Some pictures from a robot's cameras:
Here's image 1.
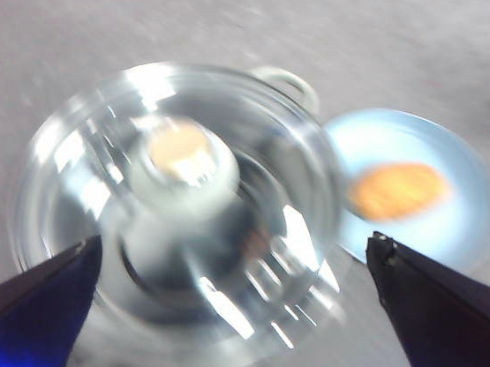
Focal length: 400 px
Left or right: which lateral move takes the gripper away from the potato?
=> Left
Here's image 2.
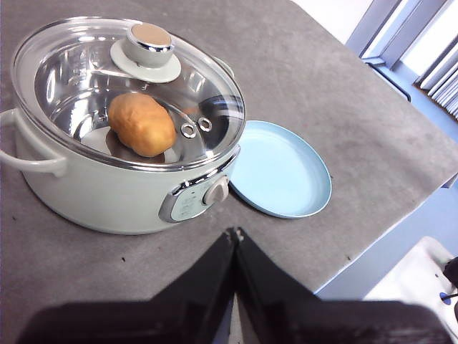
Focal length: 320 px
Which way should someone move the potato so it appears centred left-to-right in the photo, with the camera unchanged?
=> Right
